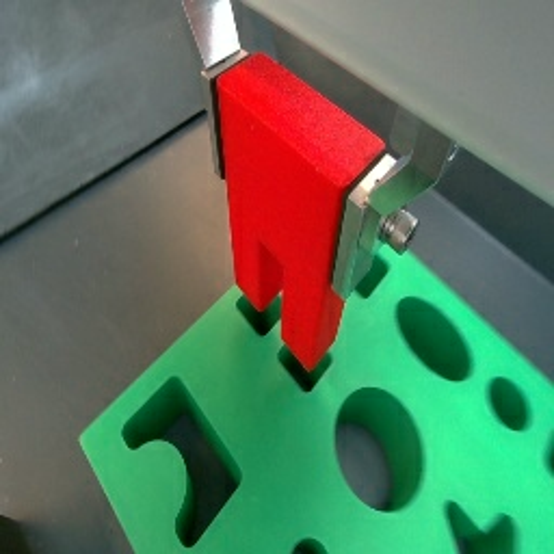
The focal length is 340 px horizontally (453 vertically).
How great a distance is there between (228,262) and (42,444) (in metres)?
0.169

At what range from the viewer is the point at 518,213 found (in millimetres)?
327

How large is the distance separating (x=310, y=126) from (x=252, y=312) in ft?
0.467

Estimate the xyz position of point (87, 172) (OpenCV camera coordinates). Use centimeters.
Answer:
(-17.7, -7.6, 32.3)

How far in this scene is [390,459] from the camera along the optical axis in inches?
9.17

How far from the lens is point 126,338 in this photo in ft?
0.863

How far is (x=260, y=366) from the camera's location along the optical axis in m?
0.209

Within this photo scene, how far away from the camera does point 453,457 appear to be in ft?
0.637

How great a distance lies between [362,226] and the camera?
0.355 ft

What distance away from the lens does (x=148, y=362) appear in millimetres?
256

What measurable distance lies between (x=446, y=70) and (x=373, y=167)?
0.046 meters

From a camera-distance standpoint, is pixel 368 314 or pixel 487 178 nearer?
pixel 368 314

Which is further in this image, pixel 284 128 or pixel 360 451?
pixel 360 451

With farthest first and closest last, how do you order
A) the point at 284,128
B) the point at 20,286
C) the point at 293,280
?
1. the point at 20,286
2. the point at 293,280
3. the point at 284,128

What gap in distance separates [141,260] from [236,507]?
0.608 feet

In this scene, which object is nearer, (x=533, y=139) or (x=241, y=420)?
(x=533, y=139)

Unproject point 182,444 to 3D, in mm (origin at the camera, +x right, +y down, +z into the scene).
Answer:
(-60, 86, 231)

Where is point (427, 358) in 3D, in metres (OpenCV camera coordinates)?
(0.124, 0.048, 0.267)

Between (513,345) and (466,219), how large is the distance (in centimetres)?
11.0

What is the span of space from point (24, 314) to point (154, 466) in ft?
0.546

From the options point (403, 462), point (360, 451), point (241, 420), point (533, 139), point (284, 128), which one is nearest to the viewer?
point (533, 139)

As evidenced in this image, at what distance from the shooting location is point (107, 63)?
334 mm

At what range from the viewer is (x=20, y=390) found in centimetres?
23.8
